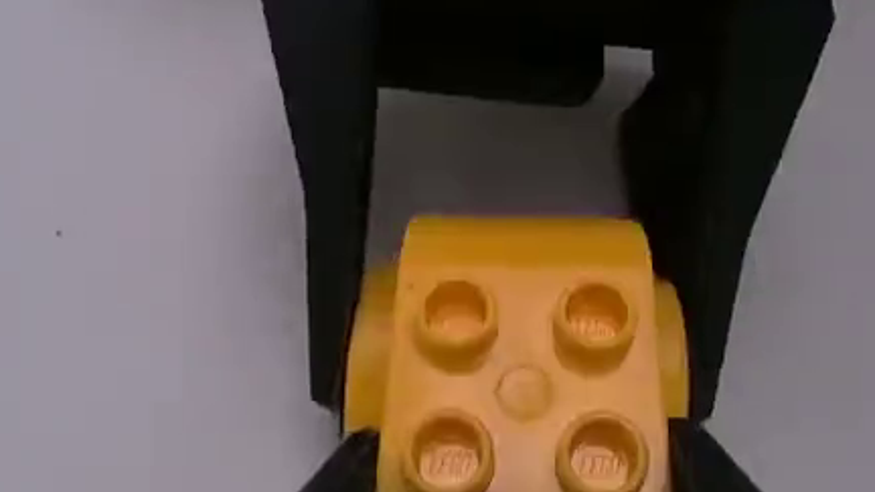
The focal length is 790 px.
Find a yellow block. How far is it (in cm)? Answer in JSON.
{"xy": [531, 365], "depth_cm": 9.1}
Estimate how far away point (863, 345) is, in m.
0.169
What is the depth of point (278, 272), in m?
0.171
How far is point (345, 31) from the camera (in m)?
0.125
